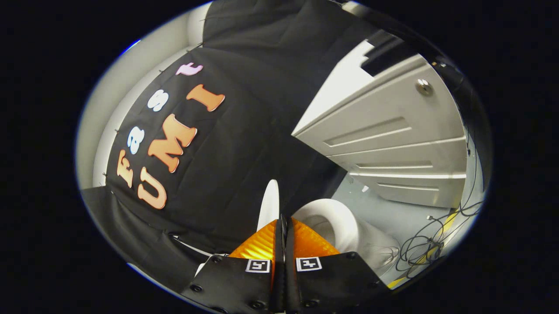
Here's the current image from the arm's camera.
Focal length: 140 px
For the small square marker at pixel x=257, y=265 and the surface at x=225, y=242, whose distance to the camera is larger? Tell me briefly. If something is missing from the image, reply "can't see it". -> The surface at x=225, y=242 is farther.
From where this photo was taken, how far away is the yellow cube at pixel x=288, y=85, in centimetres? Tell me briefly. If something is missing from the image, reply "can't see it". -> can't see it
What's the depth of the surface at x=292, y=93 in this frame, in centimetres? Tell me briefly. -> Roughly 94.9 centimetres.
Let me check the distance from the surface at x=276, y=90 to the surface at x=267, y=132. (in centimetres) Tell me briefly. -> Roughly 37.9 centimetres in a straight line.
